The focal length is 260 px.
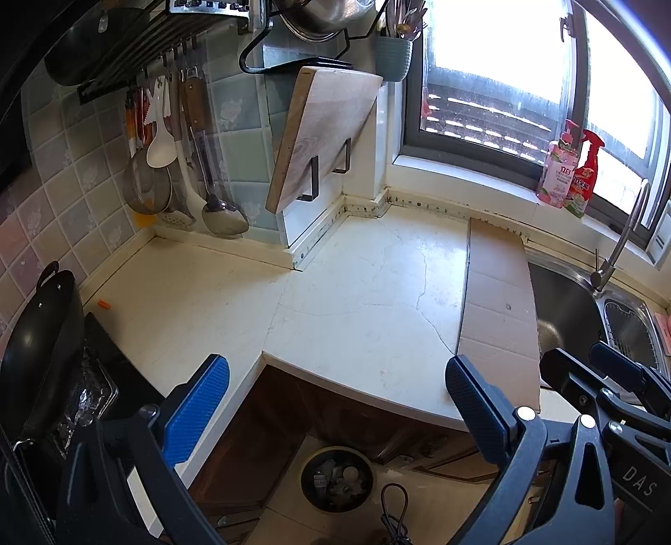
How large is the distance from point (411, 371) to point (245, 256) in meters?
0.403

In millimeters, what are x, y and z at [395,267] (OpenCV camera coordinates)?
(121, -33, 499)

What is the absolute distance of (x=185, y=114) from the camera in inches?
12.17

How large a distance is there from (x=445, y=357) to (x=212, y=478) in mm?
455

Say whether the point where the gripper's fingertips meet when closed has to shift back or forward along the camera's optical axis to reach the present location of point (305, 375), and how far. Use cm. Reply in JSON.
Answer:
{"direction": "forward", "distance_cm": 23.0}

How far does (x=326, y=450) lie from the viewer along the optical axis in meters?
0.695

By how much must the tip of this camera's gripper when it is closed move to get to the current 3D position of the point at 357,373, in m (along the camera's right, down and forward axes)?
(0.032, 0.090, 0.215)

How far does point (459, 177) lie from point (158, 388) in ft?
2.645

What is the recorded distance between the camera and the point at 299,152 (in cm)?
31.3

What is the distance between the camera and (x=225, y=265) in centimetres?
52.0

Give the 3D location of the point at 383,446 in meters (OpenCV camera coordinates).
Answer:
(0.123, 0.410, 0.553)

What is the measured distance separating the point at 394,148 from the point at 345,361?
588mm

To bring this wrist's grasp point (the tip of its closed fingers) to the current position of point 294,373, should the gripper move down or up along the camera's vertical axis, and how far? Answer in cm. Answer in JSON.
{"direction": "down", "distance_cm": 10.0}

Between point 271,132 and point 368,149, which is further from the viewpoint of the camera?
point 368,149

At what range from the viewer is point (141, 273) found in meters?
0.518

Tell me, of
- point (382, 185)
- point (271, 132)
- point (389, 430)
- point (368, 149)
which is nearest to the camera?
point (271, 132)

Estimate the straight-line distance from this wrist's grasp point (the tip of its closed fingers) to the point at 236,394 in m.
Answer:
0.272

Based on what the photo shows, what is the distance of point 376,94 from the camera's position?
42.8 cm

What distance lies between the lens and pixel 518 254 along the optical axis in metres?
0.514

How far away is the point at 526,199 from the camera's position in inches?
20.66

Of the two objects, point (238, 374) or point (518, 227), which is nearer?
point (238, 374)

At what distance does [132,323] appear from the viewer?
0.409 m

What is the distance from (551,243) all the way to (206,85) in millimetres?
895

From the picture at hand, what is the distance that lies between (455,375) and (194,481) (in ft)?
1.332

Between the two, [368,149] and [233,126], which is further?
[368,149]

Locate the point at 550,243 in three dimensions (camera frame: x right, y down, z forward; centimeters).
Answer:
(61.9, -11.5, 54.4)

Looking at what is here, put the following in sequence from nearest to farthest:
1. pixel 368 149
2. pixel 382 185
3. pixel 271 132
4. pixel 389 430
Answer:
pixel 271 132
pixel 389 430
pixel 368 149
pixel 382 185
